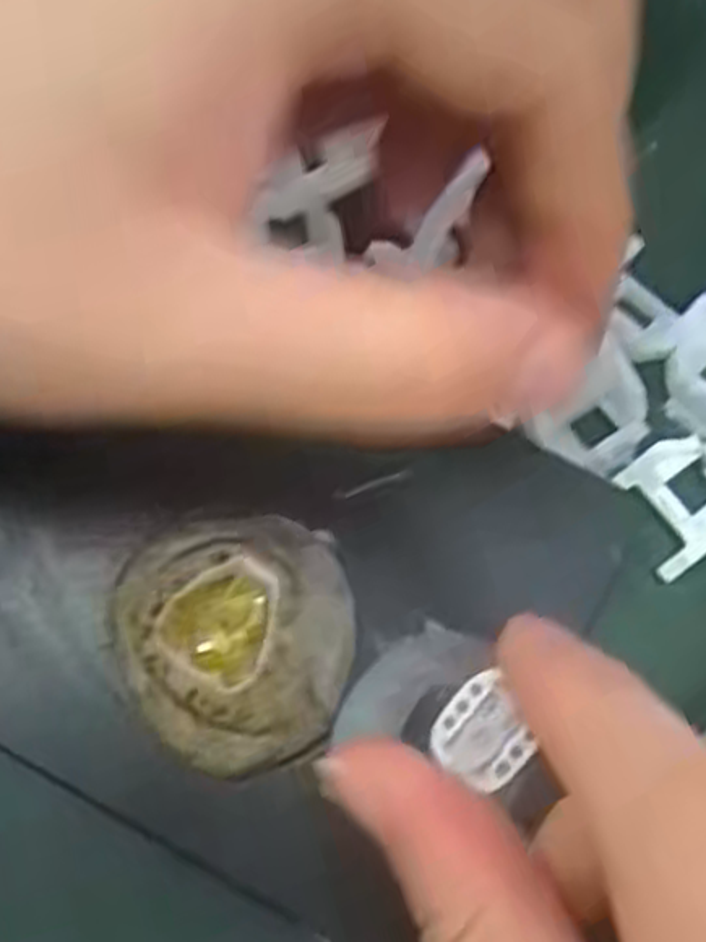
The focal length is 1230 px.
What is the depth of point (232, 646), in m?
0.200
